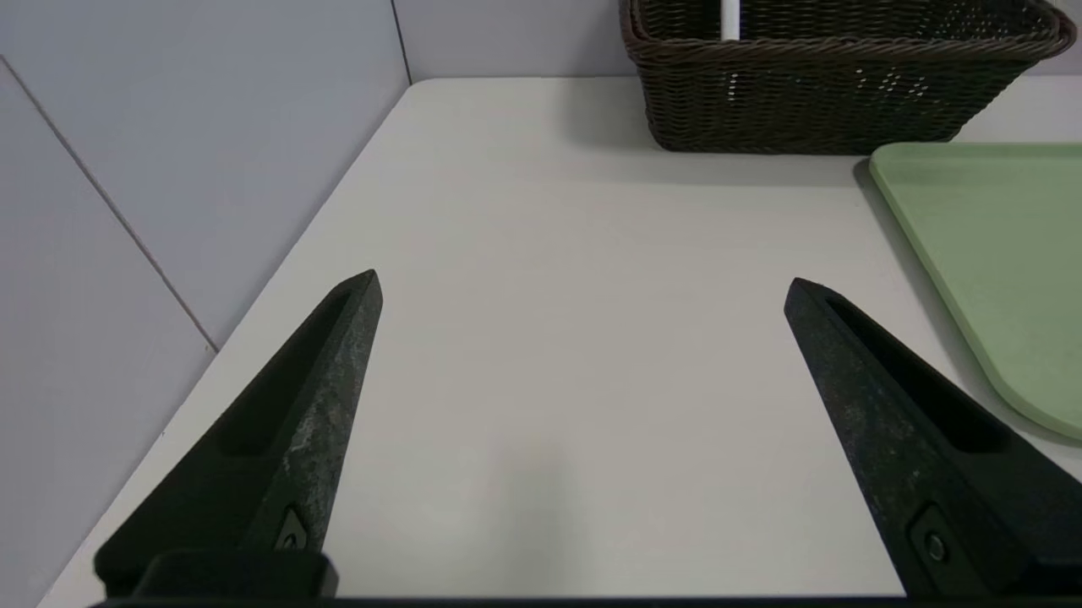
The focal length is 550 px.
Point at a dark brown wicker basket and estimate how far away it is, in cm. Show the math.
Position in the image: (847, 77)
Endpoints: (640, 76), (1016, 76)
Span in pixels = 1016 - 640 = 376 px
Actual span ≈ 24.7 cm
Depth = focal length * actual span / span in pixels = 550 * 24.7 / 376 = 36.1 cm
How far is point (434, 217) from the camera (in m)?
0.42
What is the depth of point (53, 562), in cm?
23.8
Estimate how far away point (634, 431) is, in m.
0.27
